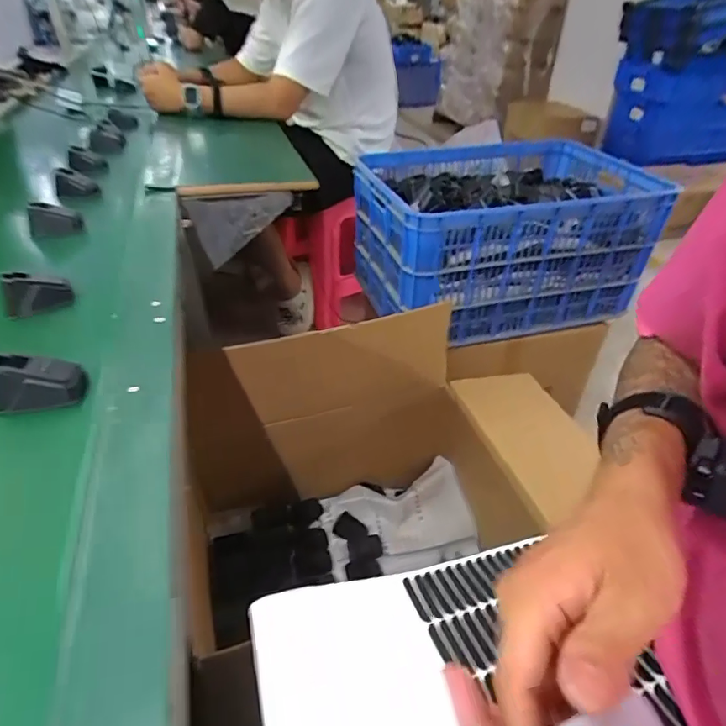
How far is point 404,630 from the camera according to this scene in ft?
1.057

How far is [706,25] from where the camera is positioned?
193.3 centimetres

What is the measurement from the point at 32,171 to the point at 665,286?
6.829 ft

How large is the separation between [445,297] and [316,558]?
1.808ft

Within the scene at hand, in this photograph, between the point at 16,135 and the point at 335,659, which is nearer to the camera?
the point at 335,659

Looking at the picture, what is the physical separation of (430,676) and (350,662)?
0.050 metres

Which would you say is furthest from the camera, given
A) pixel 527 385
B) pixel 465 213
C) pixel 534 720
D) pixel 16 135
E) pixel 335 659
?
pixel 16 135

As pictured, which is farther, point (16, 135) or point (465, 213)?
point (16, 135)

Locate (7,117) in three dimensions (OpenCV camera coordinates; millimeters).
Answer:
(-1077, -744, 1458)

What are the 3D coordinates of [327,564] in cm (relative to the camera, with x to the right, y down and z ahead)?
(-6.5, 36.8, 87.9)

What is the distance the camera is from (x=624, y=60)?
230.1 centimetres

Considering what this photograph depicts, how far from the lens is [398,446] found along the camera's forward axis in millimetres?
994

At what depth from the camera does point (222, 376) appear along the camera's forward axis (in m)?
0.855

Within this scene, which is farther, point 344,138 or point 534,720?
point 344,138

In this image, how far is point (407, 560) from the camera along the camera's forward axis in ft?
2.920

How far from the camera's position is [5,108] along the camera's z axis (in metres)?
1.429

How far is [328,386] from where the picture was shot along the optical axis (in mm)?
840

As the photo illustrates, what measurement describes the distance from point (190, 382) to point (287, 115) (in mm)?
893

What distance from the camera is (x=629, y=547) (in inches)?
9.01

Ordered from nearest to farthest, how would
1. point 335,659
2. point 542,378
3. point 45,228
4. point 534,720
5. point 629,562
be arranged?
point 534,720 < point 629,562 < point 335,659 < point 45,228 < point 542,378

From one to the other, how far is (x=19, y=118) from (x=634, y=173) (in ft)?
5.587

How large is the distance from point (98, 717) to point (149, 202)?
2.361 ft

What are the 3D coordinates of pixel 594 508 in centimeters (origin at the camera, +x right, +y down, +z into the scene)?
(11.9, 7.5, 24.7)
